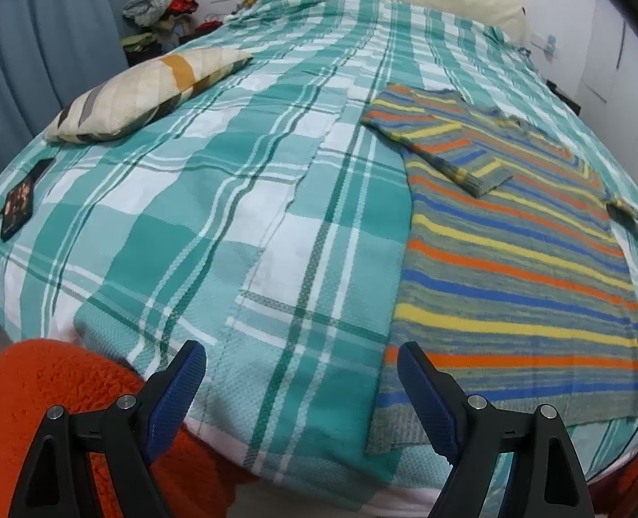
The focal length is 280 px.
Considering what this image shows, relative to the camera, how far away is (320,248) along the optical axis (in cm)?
19.7

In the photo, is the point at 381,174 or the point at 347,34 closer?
the point at 381,174

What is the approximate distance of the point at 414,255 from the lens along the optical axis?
0.652 ft

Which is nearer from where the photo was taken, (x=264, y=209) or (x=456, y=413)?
(x=456, y=413)

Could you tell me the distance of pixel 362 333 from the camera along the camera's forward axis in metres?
0.17

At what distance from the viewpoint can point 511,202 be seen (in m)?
0.25

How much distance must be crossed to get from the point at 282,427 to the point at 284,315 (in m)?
0.07

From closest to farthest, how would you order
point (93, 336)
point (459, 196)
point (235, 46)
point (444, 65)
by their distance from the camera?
1. point (93, 336)
2. point (459, 196)
3. point (444, 65)
4. point (235, 46)

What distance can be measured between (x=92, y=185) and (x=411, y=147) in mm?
386

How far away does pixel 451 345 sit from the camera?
166 mm

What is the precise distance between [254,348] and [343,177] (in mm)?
169

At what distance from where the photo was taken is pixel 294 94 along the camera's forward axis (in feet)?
1.24

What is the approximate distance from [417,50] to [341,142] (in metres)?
0.87

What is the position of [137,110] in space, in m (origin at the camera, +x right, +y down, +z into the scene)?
(-0.273, -0.233, 0.314)

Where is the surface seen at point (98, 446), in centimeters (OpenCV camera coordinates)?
(-6.3, 5.4, 4.7)

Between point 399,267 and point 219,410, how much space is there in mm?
155

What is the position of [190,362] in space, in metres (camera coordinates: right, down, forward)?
(-0.048, 0.039, 0.091)

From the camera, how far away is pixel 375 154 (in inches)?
11.03

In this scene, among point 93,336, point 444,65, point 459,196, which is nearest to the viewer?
point 93,336

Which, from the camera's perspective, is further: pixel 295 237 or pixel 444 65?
pixel 444 65

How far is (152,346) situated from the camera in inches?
6.02

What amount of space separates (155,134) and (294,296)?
340mm

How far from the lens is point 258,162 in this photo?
265mm
